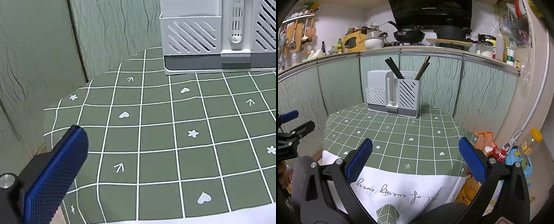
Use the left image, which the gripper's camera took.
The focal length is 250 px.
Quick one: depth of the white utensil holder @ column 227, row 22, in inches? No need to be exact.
About 15 in.
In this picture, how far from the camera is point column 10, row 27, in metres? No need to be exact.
About 0.66 m.
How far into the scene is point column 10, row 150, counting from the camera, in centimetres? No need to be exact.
About 73 cm.
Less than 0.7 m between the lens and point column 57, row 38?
No.
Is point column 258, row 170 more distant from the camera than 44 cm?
No.
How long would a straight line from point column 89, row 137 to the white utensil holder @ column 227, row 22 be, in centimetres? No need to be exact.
About 29 cm.
